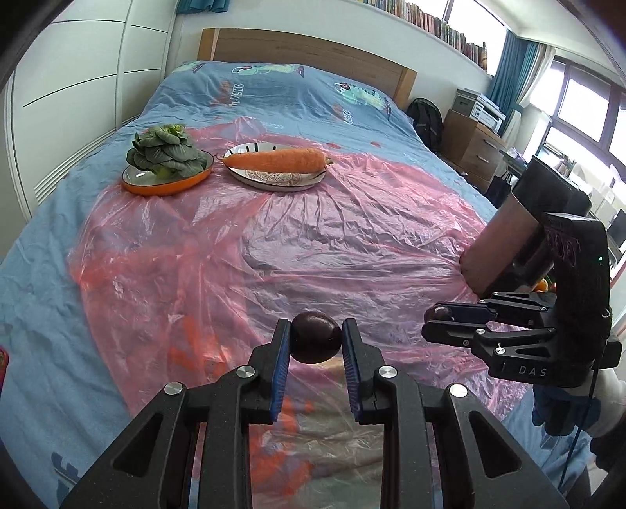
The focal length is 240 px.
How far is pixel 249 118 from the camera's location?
486mm

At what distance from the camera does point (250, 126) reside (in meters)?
0.487

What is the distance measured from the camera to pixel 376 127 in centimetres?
107.0

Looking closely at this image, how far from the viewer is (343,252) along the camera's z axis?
0.952 feet

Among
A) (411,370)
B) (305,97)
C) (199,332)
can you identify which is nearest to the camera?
(199,332)

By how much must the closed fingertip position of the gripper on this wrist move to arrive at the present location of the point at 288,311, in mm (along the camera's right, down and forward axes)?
(-23, 8, 85)

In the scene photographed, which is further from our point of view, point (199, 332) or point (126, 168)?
point (126, 168)

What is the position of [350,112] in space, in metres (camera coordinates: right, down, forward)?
(0.178, -0.746, 1.006)

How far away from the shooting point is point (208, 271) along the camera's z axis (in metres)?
0.216

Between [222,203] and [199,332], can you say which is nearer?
[199,332]

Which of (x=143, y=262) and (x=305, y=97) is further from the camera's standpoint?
(x=305, y=97)

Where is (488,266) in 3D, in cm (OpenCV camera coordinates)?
(26.7, 0.2, 29.9)

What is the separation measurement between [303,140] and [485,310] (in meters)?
0.501

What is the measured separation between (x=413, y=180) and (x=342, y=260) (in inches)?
16.48

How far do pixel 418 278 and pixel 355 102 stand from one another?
3.758 ft

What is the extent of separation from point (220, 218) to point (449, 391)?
0.934ft

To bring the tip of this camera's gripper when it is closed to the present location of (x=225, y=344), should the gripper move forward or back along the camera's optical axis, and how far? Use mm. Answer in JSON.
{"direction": "forward", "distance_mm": 43}

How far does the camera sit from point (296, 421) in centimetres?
15.0

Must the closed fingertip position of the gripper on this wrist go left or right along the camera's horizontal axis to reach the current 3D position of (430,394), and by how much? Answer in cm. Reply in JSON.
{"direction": "right", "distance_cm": 3.9}

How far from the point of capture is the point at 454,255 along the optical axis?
353 mm

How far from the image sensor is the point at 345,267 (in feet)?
0.897

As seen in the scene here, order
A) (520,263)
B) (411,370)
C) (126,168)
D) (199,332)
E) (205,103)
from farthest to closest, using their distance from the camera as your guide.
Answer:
(205,103) > (126,168) > (520,263) > (411,370) > (199,332)

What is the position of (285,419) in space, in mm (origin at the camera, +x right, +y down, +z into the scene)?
(-21, 113, 149)

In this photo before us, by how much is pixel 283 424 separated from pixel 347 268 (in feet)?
0.589

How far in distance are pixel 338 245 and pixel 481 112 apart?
80.15 inches

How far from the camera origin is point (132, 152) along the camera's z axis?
0.909 ft

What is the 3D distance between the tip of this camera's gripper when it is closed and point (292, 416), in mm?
82
